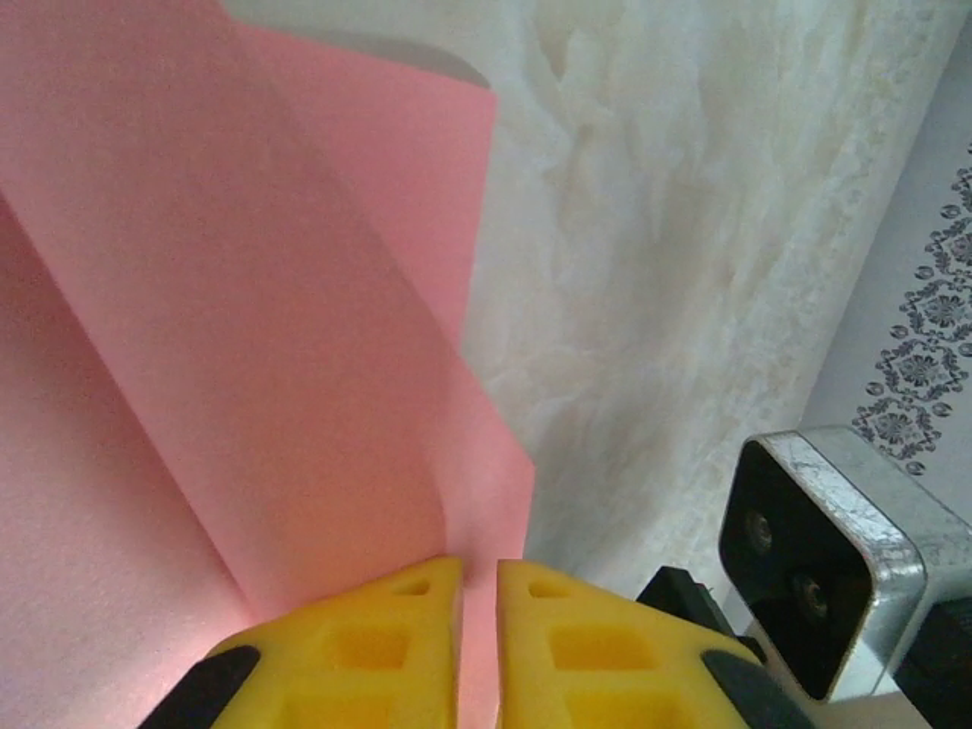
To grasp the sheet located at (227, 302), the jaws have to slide left.
